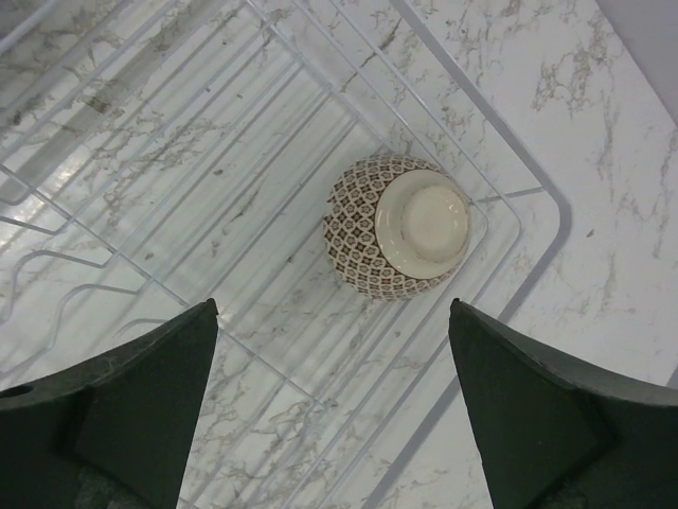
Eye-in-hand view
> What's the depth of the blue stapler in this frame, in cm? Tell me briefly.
I can't see the blue stapler here.
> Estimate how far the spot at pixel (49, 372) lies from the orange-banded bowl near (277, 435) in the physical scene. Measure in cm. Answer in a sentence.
I don't see the orange-banded bowl anywhere in the frame.
> Distance of the spot at pixel (396, 175) from the lens, in cm? Tell me briefly.
The spot at pixel (396, 175) sits 27.7 cm from the camera.
> Which one is closer up, the spot at pixel (196, 387) or the spot at pixel (352, 445)? Answer in a sentence.
Between the spot at pixel (196, 387) and the spot at pixel (352, 445), the lens is nearest to the spot at pixel (196, 387).
> At which pixel can you see the brown-and-cream patterned bowl, and how far away, in cm?
(397, 225), 26.3 cm
